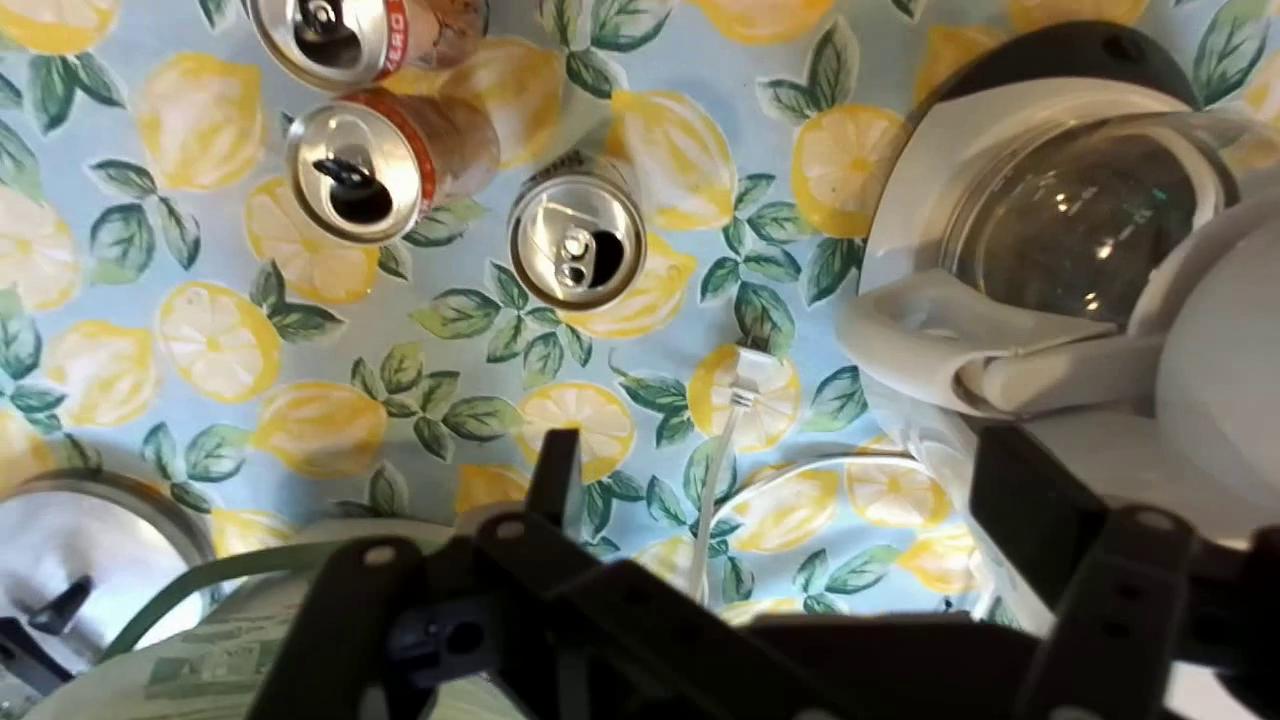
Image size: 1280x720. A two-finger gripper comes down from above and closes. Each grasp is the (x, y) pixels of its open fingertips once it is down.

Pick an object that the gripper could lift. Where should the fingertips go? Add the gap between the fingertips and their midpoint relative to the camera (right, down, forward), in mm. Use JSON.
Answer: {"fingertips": [[711, 404], [763, 416]], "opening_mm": 35, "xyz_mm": [60, 29, 478]}

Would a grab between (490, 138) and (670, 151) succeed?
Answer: No

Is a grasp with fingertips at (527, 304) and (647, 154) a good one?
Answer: Yes

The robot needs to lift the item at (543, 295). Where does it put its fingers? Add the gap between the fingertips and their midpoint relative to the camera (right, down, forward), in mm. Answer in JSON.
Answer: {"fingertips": [[495, 191], [664, 265]], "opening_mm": 78, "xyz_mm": [-27, -59, 314]}

